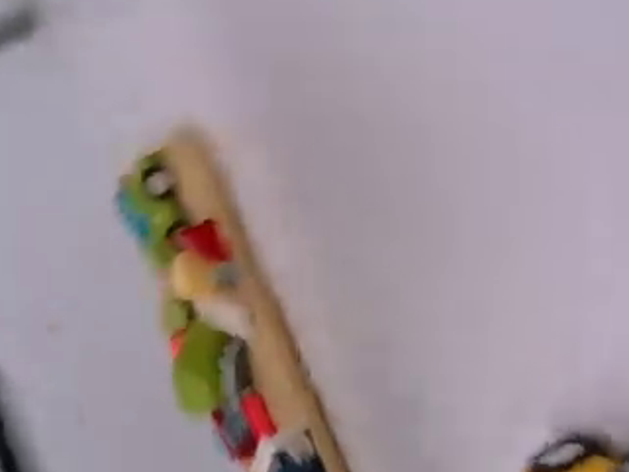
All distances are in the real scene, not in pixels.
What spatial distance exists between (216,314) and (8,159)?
37.7 cm

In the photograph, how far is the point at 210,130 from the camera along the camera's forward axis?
0.52 metres

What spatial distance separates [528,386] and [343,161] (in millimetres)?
137

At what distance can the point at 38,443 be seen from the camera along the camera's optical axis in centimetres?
84.2

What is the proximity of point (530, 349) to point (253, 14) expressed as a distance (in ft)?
0.71

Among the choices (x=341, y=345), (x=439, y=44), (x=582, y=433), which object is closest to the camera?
(x=439, y=44)

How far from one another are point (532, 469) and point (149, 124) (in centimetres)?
43.4

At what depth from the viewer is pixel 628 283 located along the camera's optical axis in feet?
0.82

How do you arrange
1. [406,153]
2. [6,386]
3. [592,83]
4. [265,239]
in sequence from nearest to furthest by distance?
[592,83]
[406,153]
[265,239]
[6,386]

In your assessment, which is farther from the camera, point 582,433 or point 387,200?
point 387,200

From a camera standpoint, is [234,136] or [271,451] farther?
[271,451]

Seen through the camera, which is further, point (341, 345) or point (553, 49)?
point (341, 345)

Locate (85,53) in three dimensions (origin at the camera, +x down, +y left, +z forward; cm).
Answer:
(-16.7, 21.1, 71.2)

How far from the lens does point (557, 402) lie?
12.20 inches

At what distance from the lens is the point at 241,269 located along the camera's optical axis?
1.798 feet

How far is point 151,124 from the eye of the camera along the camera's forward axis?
0.62 meters

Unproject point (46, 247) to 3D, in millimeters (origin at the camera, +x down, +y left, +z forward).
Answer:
(13, 304, 864)

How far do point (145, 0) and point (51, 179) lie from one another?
412 mm

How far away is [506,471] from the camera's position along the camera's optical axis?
0.37m

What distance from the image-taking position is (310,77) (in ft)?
1.22

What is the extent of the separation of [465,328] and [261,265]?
0.22m

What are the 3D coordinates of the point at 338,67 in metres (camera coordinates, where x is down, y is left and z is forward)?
(-0.075, -0.010, 0.348)

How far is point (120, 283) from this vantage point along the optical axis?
2.926 feet
